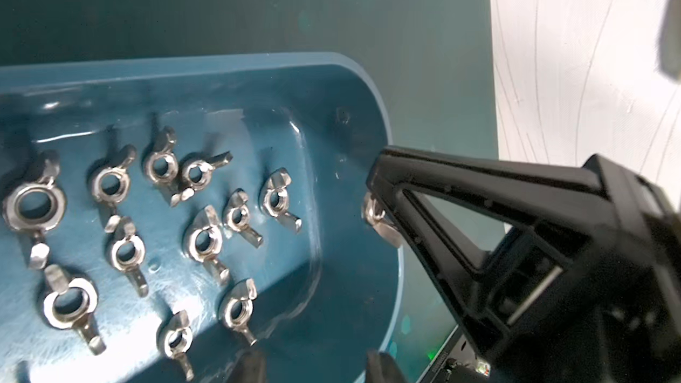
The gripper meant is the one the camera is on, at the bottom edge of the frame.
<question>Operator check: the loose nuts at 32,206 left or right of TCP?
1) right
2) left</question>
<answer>2) left</answer>
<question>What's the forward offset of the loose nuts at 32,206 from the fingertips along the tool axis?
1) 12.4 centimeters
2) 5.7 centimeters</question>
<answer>2) 5.7 centimeters</answer>
